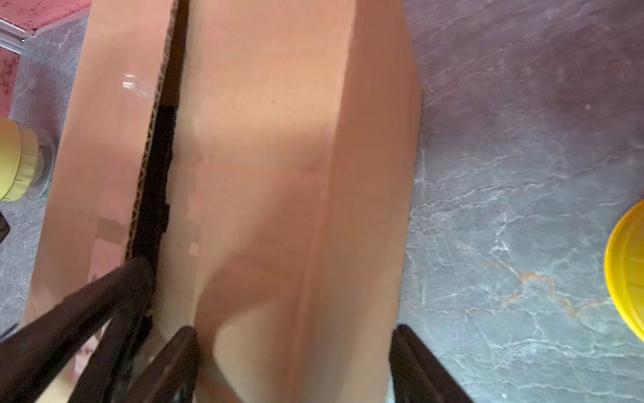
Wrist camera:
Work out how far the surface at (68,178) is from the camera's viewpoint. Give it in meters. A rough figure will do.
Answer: From the lens, the surface at (68,178) is about 0.12 m away.
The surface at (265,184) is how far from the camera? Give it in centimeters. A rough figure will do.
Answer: The depth of the surface at (265,184) is 9 cm.
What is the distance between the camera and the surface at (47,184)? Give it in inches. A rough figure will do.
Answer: From where the picture was taken, the surface at (47,184) is about 16 in away.
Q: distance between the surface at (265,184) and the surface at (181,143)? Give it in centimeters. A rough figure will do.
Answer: A string stretched from the surface at (265,184) to the surface at (181,143) would measure 4 cm.
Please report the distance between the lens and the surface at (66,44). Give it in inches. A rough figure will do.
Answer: The surface at (66,44) sits 17 in from the camera.
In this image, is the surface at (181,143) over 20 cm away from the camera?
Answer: No
